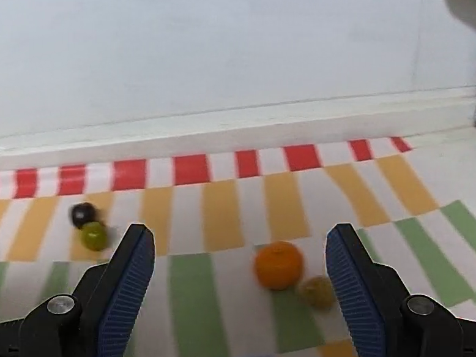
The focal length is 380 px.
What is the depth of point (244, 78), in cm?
44.3
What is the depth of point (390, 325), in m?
0.069
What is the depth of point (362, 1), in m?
0.420
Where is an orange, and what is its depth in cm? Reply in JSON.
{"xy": [276, 260], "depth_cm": 28.4}
